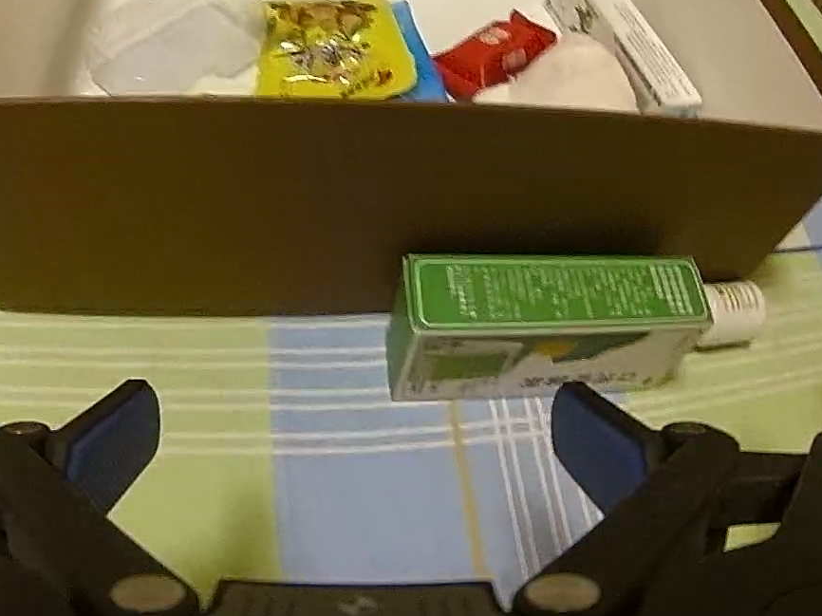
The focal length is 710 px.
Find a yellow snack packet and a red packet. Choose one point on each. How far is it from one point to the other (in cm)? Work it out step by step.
Yellow snack packet: at (326, 46), depth ≈ 34.8 cm
Red packet: at (506, 46), depth ≈ 34.8 cm
Gap across the image ≈ 9.1 cm
Depth gap = 34.8 - 34.8 = 0.0 cm
Total distance = √(gap across the image² + depth gap²) = √(9.1² + 0.0²) = 9.1 cm
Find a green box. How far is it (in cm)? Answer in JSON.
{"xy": [479, 326], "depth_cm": 22.8}
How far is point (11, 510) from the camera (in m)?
0.073
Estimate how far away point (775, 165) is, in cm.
22.3
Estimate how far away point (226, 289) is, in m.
0.261
